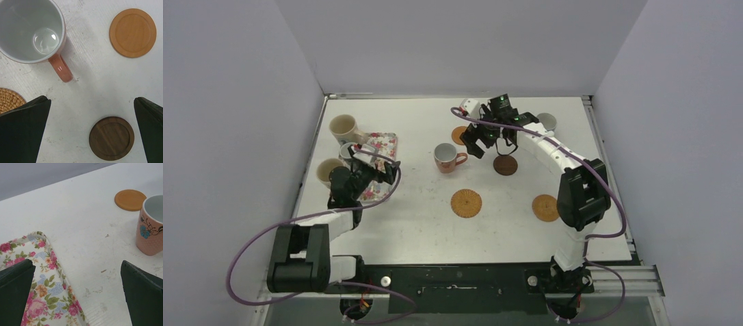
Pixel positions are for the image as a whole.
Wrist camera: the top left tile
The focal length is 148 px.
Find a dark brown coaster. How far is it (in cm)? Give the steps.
Position in the image: (111, 138)
Edge pixels: (89, 138), (134, 138)
Apparent size = 134 - 89 = 45 px
True size: about 9.0 cm
Distance = focal length * true size / apparent size = 148 * 9.0 / 45 = 29.6 cm
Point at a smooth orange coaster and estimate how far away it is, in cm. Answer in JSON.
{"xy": [132, 32], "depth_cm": 27.4}
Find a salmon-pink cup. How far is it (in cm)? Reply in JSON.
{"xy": [27, 30], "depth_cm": 22.2}
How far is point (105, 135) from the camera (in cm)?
28.7
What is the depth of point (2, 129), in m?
0.073
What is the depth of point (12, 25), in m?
0.180
